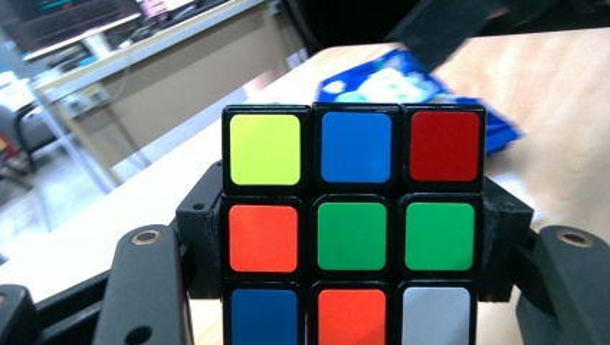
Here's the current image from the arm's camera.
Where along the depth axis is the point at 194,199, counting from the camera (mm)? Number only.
79

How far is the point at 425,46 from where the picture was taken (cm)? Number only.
12.7

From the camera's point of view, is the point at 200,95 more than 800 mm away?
yes

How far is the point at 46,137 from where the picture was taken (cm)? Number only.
289.1

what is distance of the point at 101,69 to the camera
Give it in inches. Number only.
51.6

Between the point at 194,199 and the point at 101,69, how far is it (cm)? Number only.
155.3

